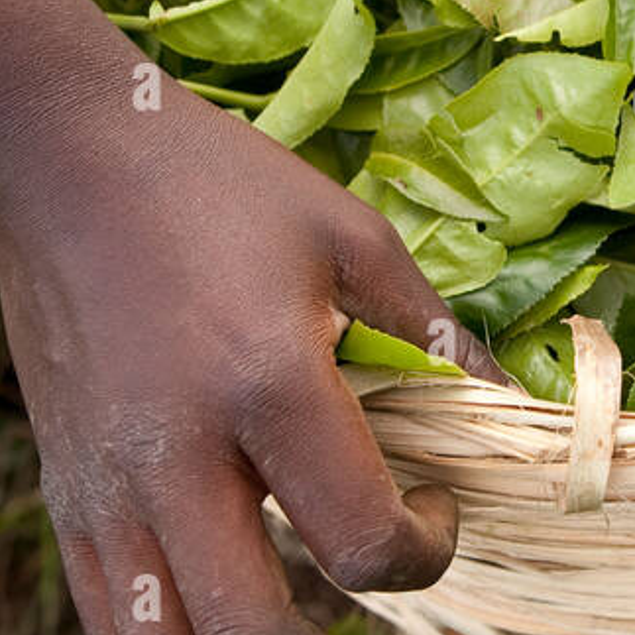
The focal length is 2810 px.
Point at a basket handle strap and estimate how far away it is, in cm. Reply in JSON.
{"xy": [590, 413], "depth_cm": 63.0}
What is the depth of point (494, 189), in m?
0.692
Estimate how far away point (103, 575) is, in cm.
61.2
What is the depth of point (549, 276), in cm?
69.1
